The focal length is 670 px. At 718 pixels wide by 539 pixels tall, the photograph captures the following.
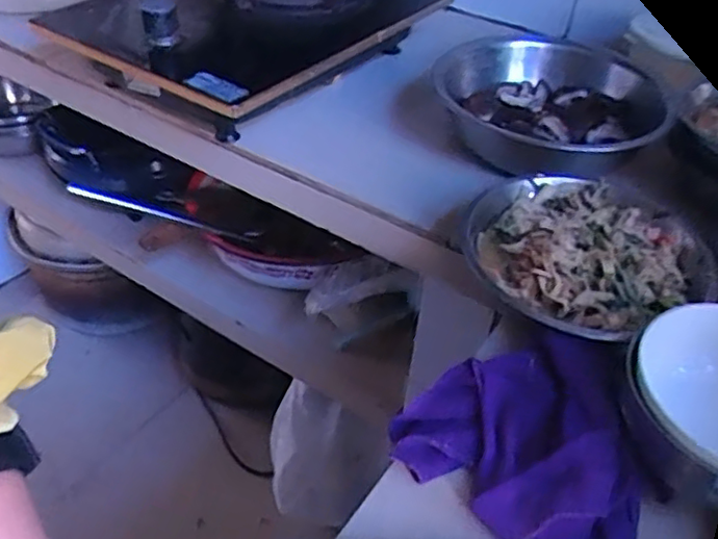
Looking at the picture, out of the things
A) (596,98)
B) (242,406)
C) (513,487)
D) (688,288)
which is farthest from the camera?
(242,406)

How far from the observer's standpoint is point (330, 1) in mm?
852

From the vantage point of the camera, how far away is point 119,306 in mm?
1565

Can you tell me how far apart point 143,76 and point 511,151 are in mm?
401

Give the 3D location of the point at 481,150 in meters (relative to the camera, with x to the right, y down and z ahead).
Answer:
(0.132, -0.128, 0.721)

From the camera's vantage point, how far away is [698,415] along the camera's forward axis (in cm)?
47.4

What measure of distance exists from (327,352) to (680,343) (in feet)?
2.00

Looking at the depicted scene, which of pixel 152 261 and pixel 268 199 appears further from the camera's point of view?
pixel 152 261

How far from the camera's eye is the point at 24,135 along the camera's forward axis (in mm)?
1309

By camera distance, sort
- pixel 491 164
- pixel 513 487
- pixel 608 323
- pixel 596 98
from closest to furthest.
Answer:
pixel 513 487
pixel 608 323
pixel 491 164
pixel 596 98

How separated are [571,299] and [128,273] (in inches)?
34.22

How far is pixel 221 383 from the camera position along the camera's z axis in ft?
4.84

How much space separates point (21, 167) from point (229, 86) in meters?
0.84

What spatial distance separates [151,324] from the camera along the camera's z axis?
1535 millimetres

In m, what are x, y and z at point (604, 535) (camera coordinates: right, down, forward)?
(0.145, 0.157, 0.396)

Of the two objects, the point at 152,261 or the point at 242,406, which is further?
the point at 242,406

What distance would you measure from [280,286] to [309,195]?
1.158ft

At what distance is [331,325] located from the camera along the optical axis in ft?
3.32

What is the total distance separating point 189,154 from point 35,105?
0.73 m

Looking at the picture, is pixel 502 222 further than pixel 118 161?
No

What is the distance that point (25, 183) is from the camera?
1.33 meters

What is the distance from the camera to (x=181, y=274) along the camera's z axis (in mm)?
1111

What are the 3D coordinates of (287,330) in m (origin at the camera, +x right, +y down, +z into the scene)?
(-0.110, 0.094, 1.032)
